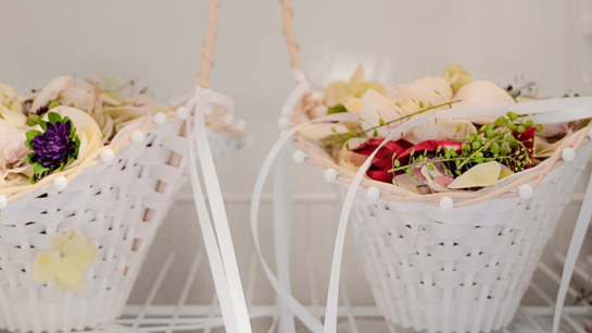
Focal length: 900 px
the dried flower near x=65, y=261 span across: 0.037 m.
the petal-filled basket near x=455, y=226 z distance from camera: 0.481 m.
